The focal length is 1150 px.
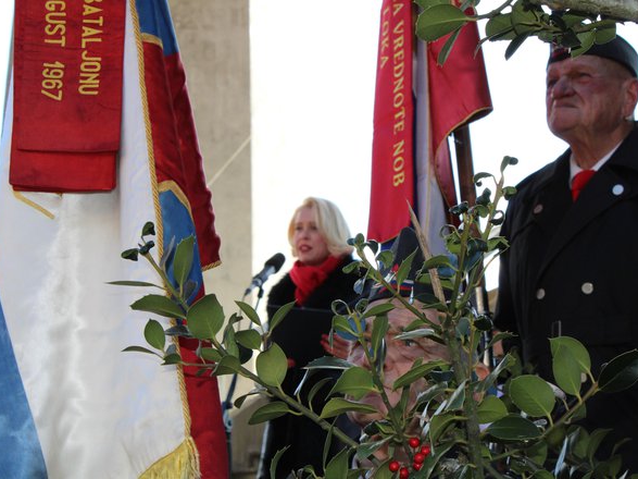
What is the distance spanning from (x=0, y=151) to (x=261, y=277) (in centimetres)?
107

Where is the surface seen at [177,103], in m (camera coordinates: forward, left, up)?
(3.00, 0.37, 0.35)

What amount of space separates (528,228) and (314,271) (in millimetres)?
1403

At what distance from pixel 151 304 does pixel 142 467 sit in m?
1.61

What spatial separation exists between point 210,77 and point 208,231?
5.89 meters

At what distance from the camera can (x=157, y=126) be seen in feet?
9.04

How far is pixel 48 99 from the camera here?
2776mm

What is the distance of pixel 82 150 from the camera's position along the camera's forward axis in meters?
2.72

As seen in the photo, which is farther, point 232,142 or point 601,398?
point 232,142

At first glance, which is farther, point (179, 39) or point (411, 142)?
point (179, 39)

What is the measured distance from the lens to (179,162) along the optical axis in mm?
2801

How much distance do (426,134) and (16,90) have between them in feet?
3.89

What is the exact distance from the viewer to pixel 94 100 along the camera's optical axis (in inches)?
109

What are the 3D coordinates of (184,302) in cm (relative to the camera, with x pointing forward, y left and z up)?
(96, 11, -5)

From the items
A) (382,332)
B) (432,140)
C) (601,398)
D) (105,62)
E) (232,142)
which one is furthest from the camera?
(232,142)

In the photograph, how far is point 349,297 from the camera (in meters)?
3.90

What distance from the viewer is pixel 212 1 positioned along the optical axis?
897cm

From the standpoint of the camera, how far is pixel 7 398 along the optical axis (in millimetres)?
2658

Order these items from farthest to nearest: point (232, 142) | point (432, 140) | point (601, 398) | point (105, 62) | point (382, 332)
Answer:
point (232, 142) → point (432, 140) → point (105, 62) → point (601, 398) → point (382, 332)

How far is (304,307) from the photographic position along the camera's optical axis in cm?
394

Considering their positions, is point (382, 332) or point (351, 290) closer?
point (382, 332)

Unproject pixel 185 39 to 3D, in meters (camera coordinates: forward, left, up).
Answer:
(8.82, 1.02, 1.53)

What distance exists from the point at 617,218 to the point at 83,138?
125 cm
